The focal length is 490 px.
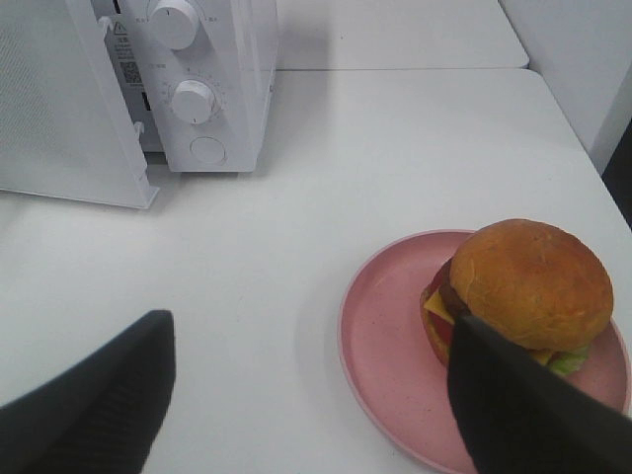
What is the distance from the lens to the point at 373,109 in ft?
2.053

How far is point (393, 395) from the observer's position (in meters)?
0.353

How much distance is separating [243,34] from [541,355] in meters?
0.358

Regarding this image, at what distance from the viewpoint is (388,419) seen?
340 mm

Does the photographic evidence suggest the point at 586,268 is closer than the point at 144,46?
Yes

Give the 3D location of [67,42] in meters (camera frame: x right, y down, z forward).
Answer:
(-0.190, -0.134, 0.380)

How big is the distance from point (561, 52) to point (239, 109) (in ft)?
1.392

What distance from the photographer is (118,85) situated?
18.05 inches

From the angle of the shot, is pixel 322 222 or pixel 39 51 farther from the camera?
pixel 322 222

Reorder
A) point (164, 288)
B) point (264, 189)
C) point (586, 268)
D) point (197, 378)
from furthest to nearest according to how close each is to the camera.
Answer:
point (264, 189)
point (164, 288)
point (197, 378)
point (586, 268)

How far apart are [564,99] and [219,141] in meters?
0.428

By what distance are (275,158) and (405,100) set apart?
0.197 metres

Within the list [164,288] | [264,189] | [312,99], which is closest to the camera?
[164,288]

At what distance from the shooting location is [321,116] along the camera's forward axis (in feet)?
2.030

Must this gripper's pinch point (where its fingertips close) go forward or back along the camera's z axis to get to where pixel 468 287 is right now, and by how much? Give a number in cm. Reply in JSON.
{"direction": "forward", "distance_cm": 21.1}

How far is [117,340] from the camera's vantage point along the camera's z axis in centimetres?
9.8

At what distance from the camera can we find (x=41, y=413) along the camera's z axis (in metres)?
0.072

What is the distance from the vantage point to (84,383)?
8.1 cm

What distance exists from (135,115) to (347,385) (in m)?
0.322

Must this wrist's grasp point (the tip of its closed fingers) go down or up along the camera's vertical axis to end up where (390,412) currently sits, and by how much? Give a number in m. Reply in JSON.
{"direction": "down", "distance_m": 0.102}

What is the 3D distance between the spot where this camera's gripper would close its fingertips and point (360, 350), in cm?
26.8

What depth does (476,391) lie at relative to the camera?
106 mm

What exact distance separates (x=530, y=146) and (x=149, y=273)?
1.410 feet

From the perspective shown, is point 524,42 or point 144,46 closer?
point 144,46

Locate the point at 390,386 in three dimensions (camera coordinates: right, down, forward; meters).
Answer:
(0.053, 0.120, 0.358)

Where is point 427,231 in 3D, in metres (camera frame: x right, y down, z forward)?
(0.098, 0.011, 0.437)

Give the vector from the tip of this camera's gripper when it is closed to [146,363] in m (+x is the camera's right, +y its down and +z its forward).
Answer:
(-0.034, -0.003, -0.023)
